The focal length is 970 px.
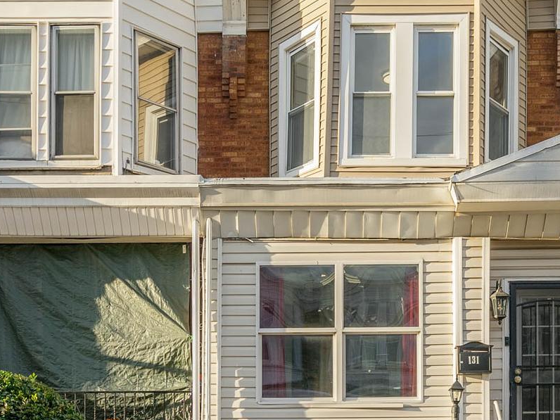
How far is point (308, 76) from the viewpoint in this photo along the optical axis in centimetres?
1283

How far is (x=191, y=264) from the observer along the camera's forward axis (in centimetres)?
1155

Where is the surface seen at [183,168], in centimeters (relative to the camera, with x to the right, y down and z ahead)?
(-123, -53, 1301)

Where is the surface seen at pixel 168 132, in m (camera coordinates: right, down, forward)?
(-1.42, -0.99, 13.07)

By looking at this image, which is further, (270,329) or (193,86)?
(193,86)

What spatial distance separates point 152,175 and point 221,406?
291cm

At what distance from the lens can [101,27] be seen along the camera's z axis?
494 inches

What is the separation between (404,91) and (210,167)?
9.41ft

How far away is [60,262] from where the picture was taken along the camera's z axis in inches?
478

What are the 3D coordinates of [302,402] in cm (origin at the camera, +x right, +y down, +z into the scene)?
(26, 219, 1105)

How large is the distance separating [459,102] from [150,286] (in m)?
4.38

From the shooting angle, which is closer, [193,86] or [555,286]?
[555,286]

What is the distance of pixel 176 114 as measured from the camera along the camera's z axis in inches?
516

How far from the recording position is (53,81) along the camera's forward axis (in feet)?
41.1

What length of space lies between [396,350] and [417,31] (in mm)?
4019

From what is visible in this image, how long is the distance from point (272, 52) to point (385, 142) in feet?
7.41

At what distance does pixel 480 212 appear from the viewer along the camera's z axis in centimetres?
1079

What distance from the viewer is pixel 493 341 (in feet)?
36.3

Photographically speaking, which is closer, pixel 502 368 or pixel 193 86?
pixel 502 368

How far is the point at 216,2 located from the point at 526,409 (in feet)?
22.1

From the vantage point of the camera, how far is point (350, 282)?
1119 cm
